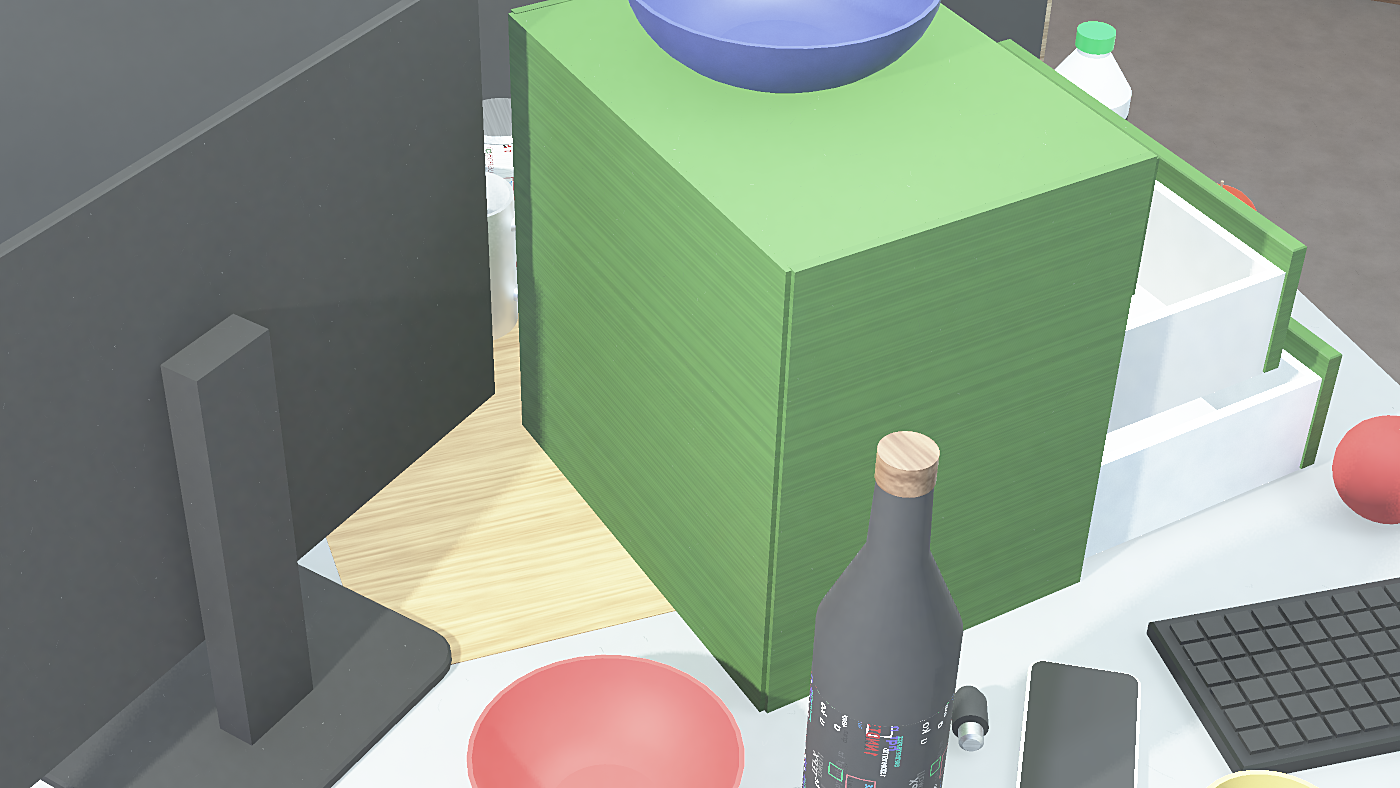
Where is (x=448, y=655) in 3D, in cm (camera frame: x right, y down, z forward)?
(-15.6, 16.2, 131.2)

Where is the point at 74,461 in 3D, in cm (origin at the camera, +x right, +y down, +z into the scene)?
(-31.4, 3.4, 106.4)

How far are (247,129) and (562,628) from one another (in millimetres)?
410

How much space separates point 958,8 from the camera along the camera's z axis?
193.3cm

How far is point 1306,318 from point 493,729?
0.761 m

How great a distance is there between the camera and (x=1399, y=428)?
4.657 ft

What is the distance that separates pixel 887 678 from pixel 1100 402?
309 mm

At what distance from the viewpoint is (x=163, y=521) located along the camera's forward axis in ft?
3.751

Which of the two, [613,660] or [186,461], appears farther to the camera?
[613,660]

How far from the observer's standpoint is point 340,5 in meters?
1.700

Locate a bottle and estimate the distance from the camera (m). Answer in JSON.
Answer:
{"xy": [886, 642], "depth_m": 1.057}

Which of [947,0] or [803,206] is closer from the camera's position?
[803,206]

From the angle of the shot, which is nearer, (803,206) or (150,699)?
(803,206)

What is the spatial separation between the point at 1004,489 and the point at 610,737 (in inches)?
11.10

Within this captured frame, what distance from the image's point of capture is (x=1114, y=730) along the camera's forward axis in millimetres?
1278

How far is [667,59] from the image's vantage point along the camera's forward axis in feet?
4.163

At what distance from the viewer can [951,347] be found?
119.2cm

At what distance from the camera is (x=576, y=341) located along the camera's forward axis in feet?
4.502
